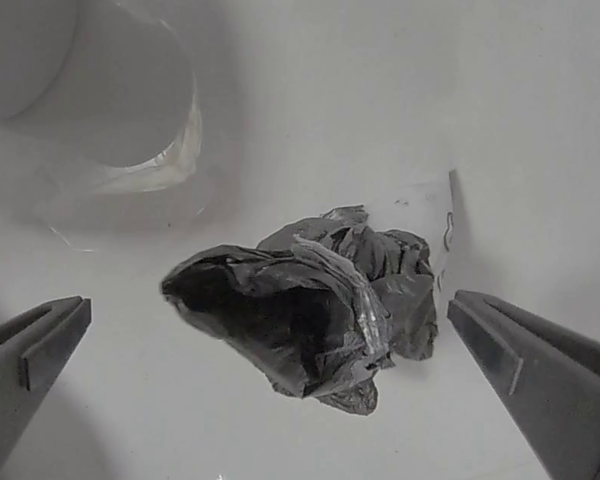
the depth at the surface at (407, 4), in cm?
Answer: Roughly 25.1 cm from the viewpoint.
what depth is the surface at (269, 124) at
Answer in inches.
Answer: Roughly 10.9 in from the viewpoint.
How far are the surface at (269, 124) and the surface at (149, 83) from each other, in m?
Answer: About 0.108 m.
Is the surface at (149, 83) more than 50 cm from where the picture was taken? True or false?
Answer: False
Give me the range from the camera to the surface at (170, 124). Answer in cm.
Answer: It's about 28.8 cm away.
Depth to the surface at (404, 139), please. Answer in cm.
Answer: Close to 26.6 cm.
